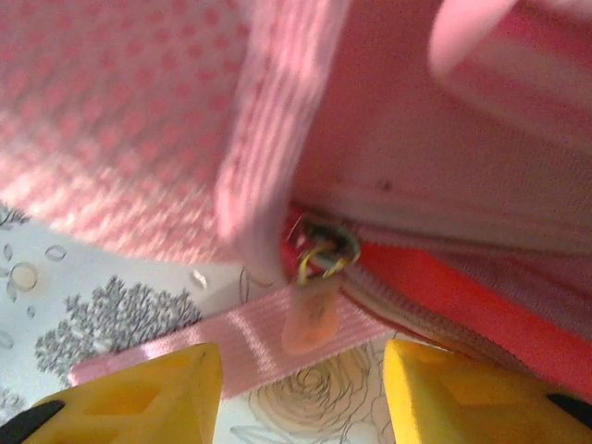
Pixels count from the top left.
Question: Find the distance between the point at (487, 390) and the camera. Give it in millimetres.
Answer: 69 mm

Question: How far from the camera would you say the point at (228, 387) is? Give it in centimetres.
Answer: 11.5 cm

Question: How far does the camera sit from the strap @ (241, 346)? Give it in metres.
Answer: 0.114 m

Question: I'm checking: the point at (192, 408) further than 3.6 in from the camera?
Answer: no

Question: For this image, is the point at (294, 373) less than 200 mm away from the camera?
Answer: yes

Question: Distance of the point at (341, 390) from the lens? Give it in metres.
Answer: 0.114 m

